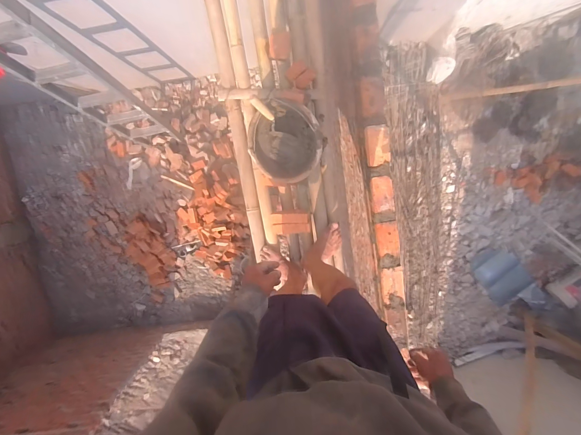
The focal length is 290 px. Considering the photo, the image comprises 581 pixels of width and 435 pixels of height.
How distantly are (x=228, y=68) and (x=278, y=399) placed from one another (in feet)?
3.780

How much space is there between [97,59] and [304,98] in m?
1.928

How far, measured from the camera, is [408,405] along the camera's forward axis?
336 millimetres

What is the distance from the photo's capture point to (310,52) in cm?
111.7

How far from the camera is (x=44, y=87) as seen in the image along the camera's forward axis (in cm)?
159.3

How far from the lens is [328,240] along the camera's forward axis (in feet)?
4.055

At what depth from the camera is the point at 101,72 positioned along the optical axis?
1586mm

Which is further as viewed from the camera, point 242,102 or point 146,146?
point 146,146

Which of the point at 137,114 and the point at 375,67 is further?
the point at 137,114

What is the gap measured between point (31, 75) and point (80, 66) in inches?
11.09

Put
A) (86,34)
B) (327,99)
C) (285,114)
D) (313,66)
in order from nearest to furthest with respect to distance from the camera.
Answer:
1. (285,114)
2. (313,66)
3. (327,99)
4. (86,34)

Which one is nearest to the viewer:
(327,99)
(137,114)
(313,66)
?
(313,66)

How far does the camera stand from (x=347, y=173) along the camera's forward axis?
158.8 centimetres

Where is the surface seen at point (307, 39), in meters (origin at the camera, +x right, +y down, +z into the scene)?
(0.064, -0.673, 1.105)

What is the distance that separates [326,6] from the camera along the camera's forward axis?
1392 millimetres

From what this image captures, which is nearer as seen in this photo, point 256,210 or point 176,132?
point 256,210

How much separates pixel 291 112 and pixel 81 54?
1.206m

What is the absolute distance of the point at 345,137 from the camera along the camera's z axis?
150.7cm

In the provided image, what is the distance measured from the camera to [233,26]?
1114 millimetres

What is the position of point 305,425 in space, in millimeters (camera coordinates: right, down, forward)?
(15, 204, 287)

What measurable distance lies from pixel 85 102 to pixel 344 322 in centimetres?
228.8

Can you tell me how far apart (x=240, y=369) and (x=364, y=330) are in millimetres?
308

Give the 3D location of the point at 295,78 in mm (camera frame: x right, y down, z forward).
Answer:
(18, -539, 1137)
